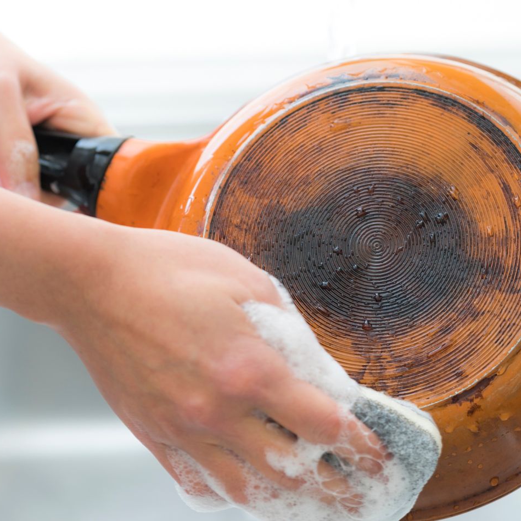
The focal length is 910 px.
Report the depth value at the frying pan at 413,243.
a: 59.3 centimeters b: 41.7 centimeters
b

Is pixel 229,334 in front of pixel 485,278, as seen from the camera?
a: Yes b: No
a

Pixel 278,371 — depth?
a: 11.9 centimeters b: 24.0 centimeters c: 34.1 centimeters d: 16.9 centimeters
c

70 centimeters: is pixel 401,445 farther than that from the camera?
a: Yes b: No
b

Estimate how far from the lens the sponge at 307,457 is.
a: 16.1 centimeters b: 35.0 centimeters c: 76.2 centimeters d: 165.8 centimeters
b

